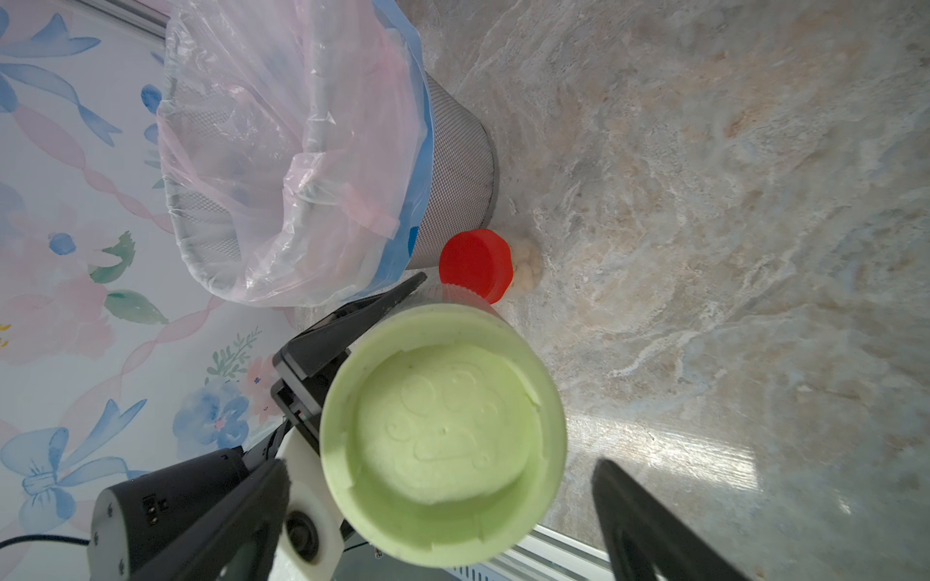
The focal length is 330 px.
Q: I want to know how far the pale green lid is from the camera. A rough figure will do.
A: 105 mm, roughly.
Q: Sideways, where's the pale green lid compared to the fingertips? A rough figure will do.
A: Probably 1 mm to the left.
